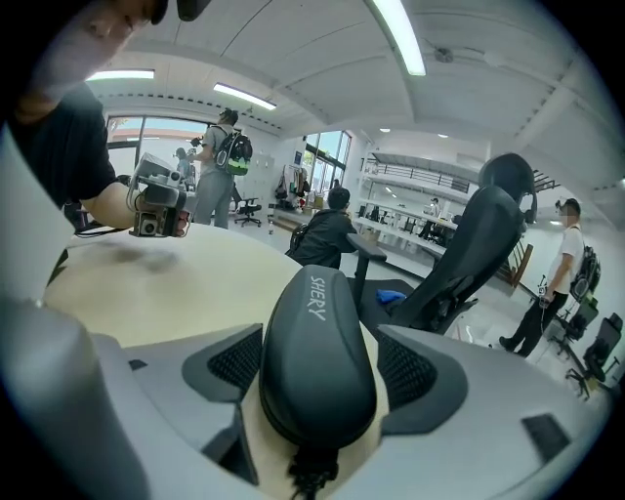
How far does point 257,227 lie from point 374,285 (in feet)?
10.41

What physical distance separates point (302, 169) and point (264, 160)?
156.9 centimetres

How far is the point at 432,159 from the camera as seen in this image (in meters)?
1.54

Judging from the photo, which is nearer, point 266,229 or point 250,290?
point 250,290

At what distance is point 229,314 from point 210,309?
33mm

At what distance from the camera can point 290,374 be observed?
0.07 m

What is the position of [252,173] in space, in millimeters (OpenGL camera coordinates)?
(-1705, 2166, -3544)

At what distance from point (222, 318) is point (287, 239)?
2.78 metres

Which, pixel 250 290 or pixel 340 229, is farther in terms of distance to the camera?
pixel 340 229

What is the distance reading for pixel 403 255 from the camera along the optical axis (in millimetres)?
2826

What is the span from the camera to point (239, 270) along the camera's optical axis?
0.946 ft

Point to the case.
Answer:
(317, 391)

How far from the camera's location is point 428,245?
1.96 m

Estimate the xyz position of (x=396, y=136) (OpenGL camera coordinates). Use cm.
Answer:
(385.7, 552.1, -535.3)

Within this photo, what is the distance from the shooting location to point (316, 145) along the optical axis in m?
5.03

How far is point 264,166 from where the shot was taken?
3699 millimetres

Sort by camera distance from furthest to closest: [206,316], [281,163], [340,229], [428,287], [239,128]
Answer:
[281,163], [239,128], [340,229], [428,287], [206,316]

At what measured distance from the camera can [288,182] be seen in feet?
15.31
